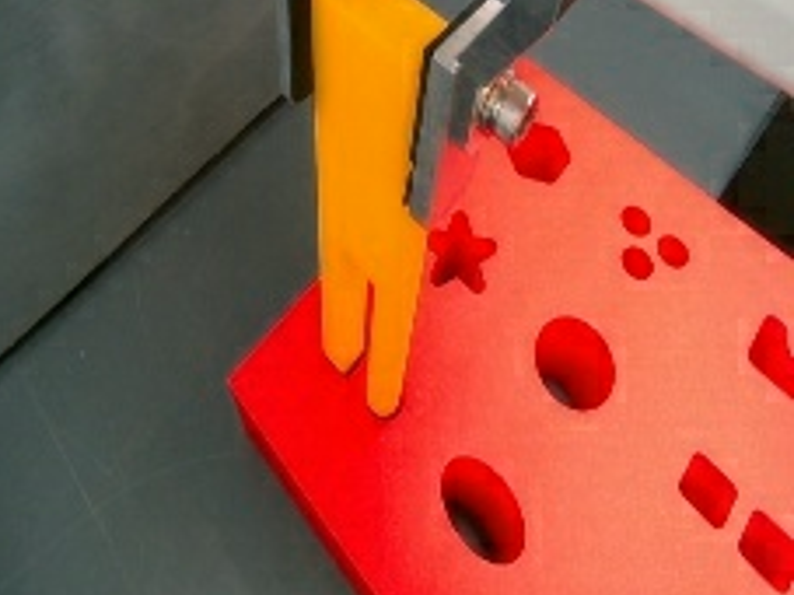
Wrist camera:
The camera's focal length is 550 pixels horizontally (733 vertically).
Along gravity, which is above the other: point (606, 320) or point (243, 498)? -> point (606, 320)
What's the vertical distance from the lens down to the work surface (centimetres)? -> 27.6 cm
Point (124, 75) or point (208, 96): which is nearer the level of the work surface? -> point (208, 96)
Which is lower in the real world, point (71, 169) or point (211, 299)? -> point (211, 299)
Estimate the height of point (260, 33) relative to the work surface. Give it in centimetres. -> 3.1 cm
